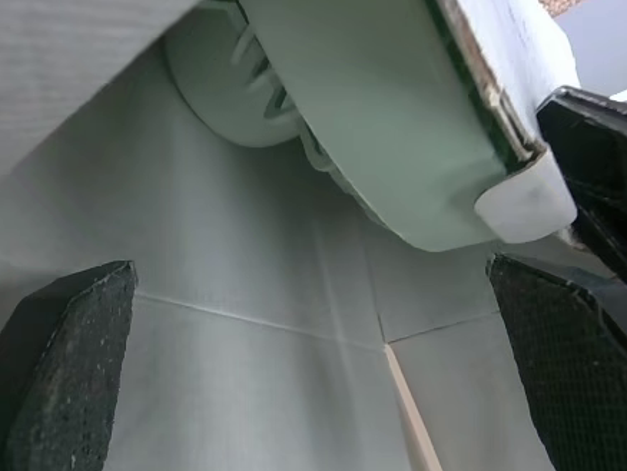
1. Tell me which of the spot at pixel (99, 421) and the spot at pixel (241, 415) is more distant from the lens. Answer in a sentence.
The spot at pixel (241, 415) is the farther one.
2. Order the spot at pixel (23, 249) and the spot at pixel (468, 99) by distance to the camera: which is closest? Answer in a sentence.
The spot at pixel (468, 99) is in front.
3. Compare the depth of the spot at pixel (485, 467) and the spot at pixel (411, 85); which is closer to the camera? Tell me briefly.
the spot at pixel (411, 85)
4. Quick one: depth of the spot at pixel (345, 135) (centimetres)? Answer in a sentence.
It's roughly 8.0 centimetres from the lens.
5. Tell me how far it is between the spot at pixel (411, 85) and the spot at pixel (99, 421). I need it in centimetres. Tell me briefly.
6.2 centimetres or so.
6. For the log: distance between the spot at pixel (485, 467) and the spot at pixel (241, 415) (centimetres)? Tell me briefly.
About 10.9 centimetres apart.
